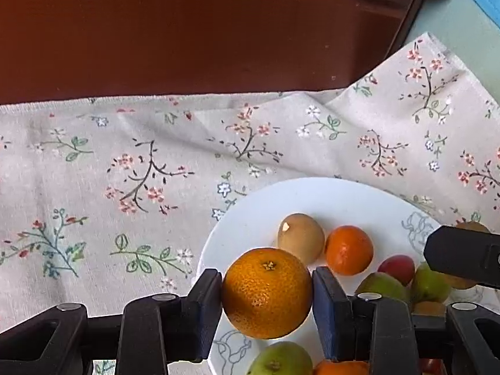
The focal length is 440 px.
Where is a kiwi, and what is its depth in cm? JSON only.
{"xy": [302, 236], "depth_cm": 24.3}
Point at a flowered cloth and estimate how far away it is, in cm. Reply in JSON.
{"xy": [7, 202], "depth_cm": 22.2}
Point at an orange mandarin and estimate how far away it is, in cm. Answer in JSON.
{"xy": [267, 291], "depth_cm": 14.1}
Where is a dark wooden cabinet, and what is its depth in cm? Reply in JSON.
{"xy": [129, 16], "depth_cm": 25.9}
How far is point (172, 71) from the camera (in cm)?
30.9
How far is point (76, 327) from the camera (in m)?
0.087
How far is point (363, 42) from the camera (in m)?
0.364
